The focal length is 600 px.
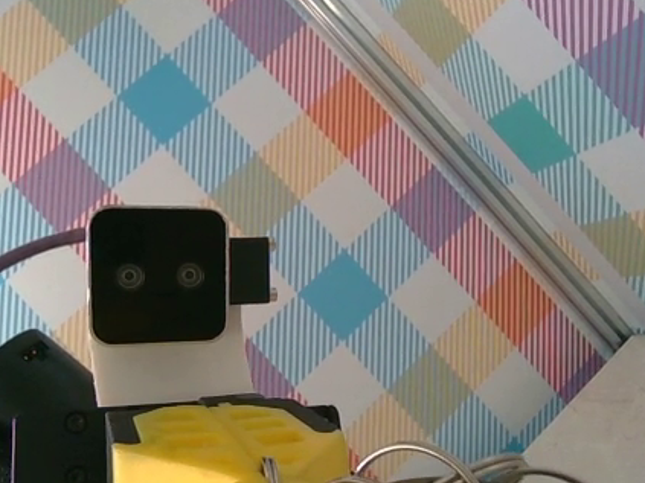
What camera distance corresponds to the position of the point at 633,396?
2.293 feet

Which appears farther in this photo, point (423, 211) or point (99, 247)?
point (423, 211)

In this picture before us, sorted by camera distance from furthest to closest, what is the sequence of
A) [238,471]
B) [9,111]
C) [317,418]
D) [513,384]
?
[513,384]
[9,111]
[317,418]
[238,471]

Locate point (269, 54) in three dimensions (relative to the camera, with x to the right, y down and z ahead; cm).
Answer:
(-7.4, -25.3, 82.7)

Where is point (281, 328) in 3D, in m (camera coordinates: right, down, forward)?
(-0.054, 0.114, 0.775)

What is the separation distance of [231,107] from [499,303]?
454mm

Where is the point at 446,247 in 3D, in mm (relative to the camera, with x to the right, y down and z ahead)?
(168, 10, 842)

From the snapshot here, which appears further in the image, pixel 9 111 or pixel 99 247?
pixel 9 111

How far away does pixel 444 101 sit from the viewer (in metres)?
0.813

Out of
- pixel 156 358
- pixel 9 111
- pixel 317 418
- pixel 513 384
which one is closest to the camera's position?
pixel 317 418

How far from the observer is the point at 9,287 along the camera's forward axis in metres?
0.713

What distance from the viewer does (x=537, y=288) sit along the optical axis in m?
0.863

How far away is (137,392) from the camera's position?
0.577 feet

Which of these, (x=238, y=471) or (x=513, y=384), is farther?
(x=513, y=384)

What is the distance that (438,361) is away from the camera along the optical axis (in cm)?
81.7

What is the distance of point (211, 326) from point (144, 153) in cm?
63.6

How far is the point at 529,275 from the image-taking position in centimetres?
86.3

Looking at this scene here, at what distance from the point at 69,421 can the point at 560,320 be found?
81.5 cm

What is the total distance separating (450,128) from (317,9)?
239 millimetres

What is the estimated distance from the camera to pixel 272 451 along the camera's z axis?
0.118 meters

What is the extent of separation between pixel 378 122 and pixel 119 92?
1.146 feet

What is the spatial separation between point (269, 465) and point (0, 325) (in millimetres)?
721

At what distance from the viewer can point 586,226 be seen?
771mm
